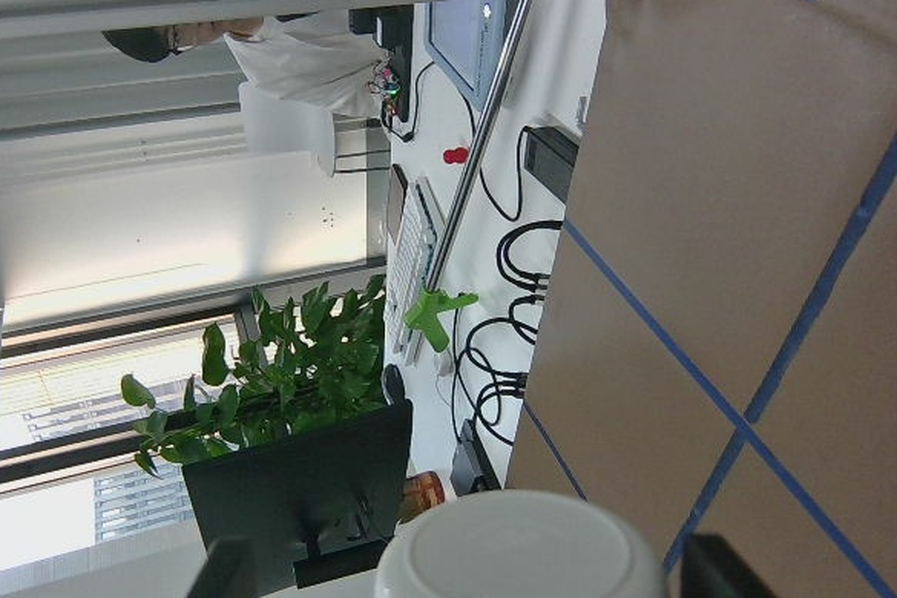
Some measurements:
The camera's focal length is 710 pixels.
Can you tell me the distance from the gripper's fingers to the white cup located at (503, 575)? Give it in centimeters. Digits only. 1.0
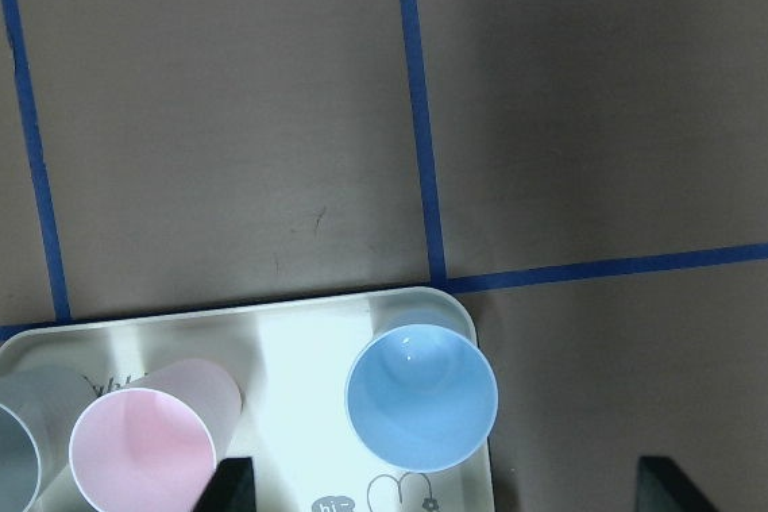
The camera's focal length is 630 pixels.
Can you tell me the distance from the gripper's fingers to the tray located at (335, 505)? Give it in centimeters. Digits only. 28.2
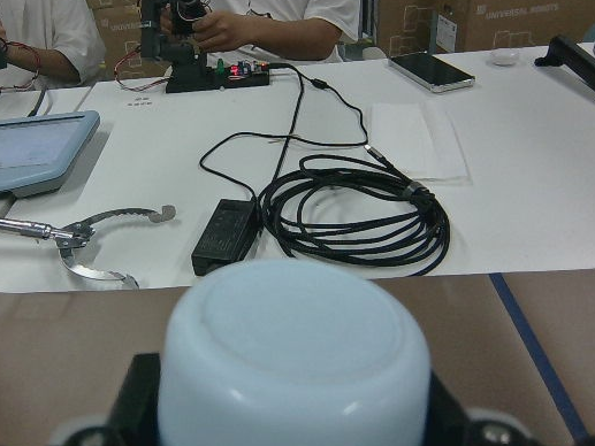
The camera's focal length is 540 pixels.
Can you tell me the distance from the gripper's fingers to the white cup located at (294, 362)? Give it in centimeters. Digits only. 5.7
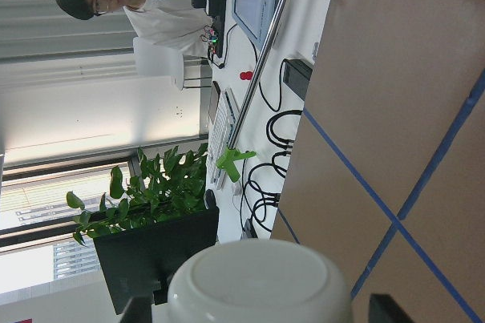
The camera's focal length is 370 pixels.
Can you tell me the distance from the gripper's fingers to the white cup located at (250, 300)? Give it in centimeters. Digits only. 5.1
